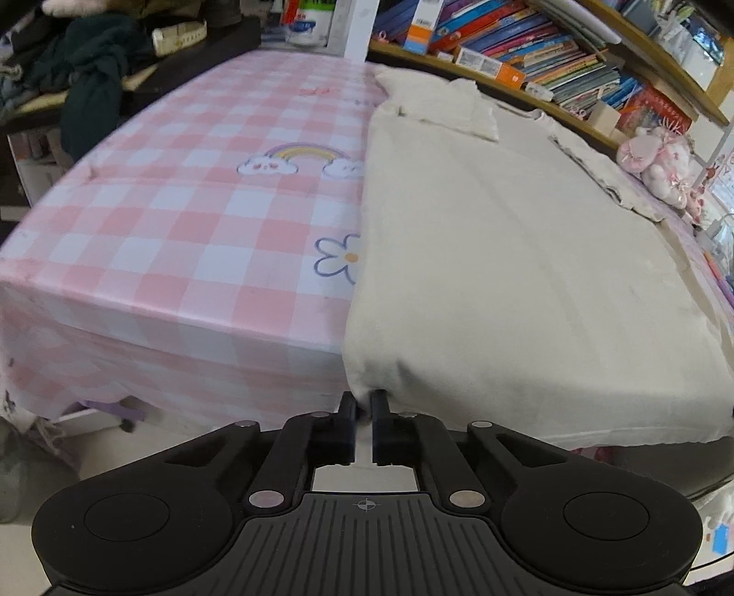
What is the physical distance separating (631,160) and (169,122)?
84.8 centimetres

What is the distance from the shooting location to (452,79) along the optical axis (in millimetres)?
531

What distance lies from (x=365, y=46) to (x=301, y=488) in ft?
2.12

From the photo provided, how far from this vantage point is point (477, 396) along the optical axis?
160 mm

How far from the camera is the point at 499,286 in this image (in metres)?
0.20

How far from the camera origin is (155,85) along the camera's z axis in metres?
0.28

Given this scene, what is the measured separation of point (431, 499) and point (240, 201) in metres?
0.20

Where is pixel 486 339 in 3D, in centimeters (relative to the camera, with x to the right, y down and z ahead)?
(6.2, 1.2, 17.1)

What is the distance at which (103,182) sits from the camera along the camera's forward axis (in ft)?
0.61

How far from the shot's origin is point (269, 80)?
1.154ft

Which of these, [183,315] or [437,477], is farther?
[183,315]

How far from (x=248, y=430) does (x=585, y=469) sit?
0.09m

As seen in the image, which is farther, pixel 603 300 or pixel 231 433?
pixel 603 300

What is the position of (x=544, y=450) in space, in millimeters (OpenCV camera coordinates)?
(46, 35, 75)

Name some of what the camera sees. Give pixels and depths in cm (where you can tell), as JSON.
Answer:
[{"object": "pink plush bunny", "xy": [656, 161]}, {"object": "rainbow", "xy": [300, 149], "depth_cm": 24.8}, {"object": "pink checked worktop", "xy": [193, 229], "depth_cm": 17.6}, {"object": "cream shirt", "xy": [505, 257], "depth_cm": 21.8}]

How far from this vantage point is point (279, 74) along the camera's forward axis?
37.3 cm

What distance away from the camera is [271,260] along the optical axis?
0.17m

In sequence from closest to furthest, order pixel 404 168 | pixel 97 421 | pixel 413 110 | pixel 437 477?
pixel 437 477, pixel 404 168, pixel 413 110, pixel 97 421
